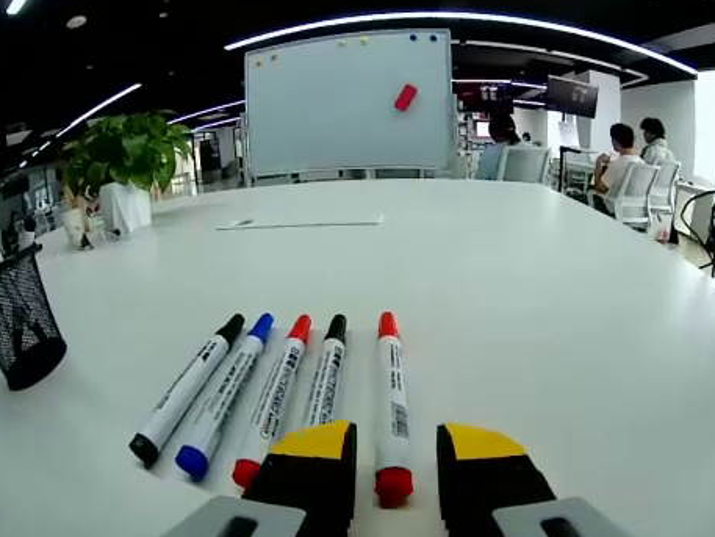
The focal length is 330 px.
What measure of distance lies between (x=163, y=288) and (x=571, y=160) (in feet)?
12.158

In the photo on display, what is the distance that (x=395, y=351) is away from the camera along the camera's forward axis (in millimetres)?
179

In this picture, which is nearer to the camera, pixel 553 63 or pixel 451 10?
pixel 451 10

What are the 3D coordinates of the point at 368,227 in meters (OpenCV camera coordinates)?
(0.016, -0.060, 0.480)

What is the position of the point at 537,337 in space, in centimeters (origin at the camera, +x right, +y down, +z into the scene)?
(11.9, 4.6, 19.3)

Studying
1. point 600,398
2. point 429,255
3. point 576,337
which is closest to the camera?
point 600,398

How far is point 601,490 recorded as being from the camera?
83mm

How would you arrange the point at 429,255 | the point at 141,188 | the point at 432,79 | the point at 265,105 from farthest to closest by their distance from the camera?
the point at 265,105 > the point at 432,79 > the point at 141,188 > the point at 429,255

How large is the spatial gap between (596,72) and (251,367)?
7337 mm

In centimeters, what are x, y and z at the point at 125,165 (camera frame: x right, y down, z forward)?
(-52.5, -23.1, 57.9)

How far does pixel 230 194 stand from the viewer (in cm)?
101.1

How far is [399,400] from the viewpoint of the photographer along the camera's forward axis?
5.61 inches

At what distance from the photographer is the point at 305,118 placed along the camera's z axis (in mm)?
1292

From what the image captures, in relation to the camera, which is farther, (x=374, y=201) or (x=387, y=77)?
(x=387, y=77)

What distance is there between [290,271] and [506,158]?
89.15 inches

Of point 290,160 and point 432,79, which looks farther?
point 290,160

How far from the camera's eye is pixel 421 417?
0.144 meters

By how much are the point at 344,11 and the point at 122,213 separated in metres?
3.872

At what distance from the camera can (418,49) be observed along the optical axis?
1082 millimetres

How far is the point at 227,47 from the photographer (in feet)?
11.644

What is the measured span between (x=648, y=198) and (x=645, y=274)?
9.737 feet

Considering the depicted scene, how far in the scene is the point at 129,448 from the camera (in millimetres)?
123

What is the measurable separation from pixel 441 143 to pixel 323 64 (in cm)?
60.1
